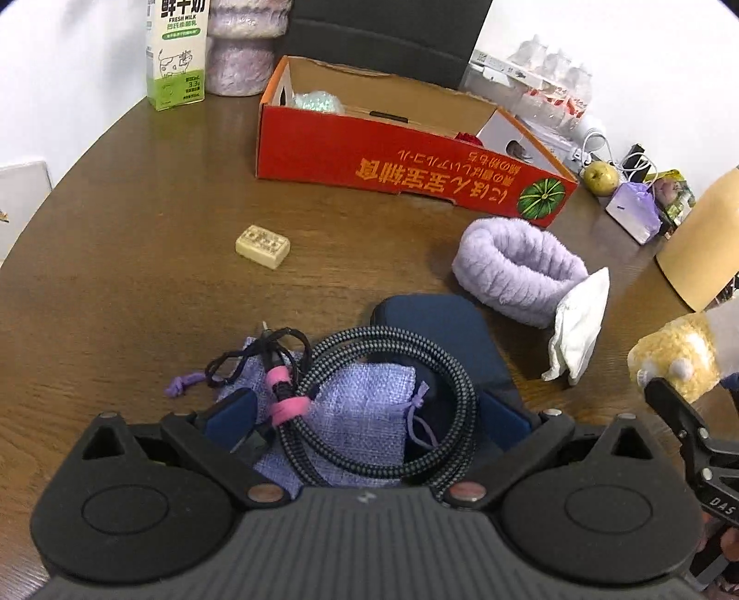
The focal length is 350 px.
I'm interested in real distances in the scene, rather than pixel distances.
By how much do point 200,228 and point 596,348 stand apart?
0.335 meters

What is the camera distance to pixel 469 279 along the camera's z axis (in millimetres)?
224

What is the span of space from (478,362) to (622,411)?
166 millimetres

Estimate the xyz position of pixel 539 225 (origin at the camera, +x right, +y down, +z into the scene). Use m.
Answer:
(0.197, -0.094, 0.353)

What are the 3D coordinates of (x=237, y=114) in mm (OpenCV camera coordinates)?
(-162, -240, 357)

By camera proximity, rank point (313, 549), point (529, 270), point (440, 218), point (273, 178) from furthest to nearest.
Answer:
point (440, 218), point (273, 178), point (529, 270), point (313, 549)

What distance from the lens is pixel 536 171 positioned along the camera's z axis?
289 mm

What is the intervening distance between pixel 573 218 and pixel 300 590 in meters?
0.512

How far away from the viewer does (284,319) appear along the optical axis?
0.642 ft

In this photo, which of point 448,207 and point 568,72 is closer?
point 448,207

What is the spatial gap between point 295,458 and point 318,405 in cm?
2.9

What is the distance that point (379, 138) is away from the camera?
0.255 m

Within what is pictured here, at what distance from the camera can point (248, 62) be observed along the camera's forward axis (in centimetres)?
36.0

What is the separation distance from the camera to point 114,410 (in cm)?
13.5

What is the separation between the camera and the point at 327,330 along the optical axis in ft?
0.653

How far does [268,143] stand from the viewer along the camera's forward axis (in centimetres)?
24.6

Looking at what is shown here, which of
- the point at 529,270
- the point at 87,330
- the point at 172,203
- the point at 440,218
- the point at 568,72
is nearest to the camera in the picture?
the point at 87,330

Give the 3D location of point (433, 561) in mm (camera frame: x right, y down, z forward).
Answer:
(10, 39, 41)

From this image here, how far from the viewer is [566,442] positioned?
79mm

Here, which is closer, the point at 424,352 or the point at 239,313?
the point at 424,352

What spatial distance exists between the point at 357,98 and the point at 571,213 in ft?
1.128

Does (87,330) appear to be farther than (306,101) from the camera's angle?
No

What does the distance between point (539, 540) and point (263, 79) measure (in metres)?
0.537
